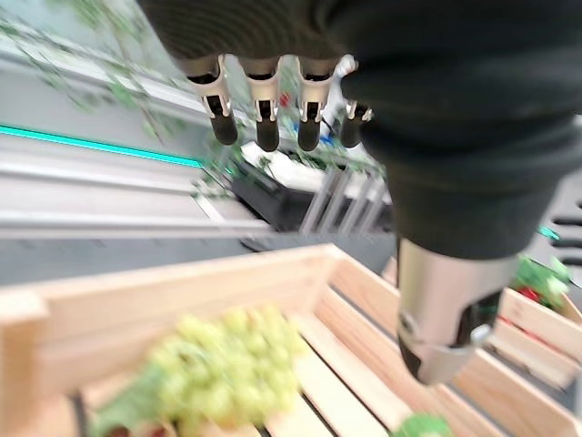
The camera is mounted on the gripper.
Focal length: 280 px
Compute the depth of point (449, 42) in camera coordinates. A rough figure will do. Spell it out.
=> Two inches.
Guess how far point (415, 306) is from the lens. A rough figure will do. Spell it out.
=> Three inches.
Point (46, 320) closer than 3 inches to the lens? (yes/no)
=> No.
